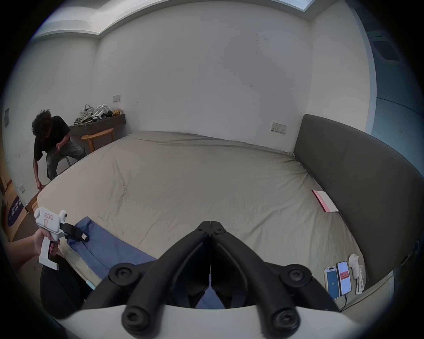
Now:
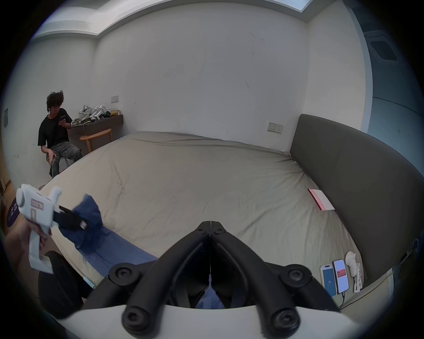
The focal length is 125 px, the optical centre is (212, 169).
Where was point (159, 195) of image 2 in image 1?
[162, 196]
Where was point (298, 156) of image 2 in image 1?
[302, 156]
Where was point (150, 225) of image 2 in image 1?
[154, 227]
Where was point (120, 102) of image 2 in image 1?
[122, 101]
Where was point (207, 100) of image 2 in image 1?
[211, 100]
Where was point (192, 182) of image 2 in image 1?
[196, 183]
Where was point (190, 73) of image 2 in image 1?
[194, 72]
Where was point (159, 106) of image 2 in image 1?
[162, 105]
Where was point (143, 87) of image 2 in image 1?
[146, 87]
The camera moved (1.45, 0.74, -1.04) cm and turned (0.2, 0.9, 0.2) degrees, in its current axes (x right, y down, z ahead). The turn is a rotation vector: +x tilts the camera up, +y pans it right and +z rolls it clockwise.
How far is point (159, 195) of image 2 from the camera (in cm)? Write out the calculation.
In image 1: (162, 196)
Lens distortion: small
Corrected for the turn = (162, 196) rotated by (-0.2, -0.9, -0.2) degrees = (160, 197)
Shift in y = 197 - 195 = 2 px, too small to triangulate
Estimated depth ≈ 54.1 cm
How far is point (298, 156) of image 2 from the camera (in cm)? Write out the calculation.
In image 1: (302, 156)
Lens distortion: too large to triangulate
Estimated depth ≈ 107.2 cm
